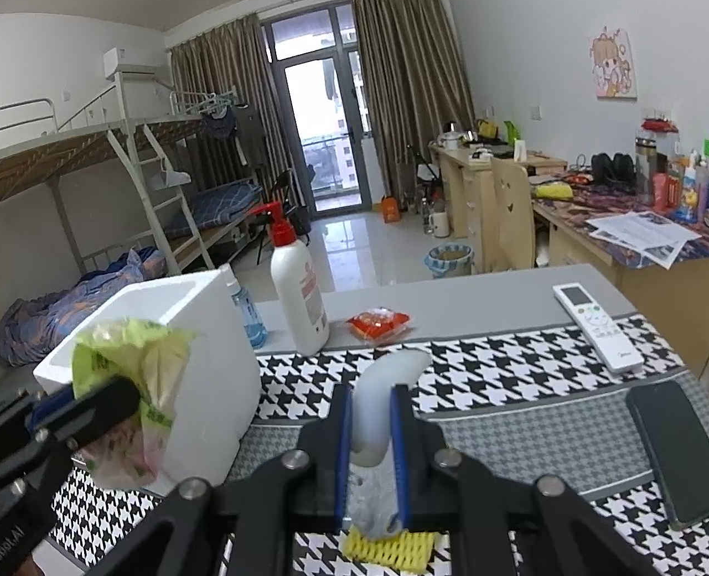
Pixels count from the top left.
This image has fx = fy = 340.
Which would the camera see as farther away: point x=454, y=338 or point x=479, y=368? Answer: point x=454, y=338
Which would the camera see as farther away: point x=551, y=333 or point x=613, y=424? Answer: point x=551, y=333
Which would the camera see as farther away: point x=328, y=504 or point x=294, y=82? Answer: point x=294, y=82
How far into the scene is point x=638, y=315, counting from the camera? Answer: 353 millimeters
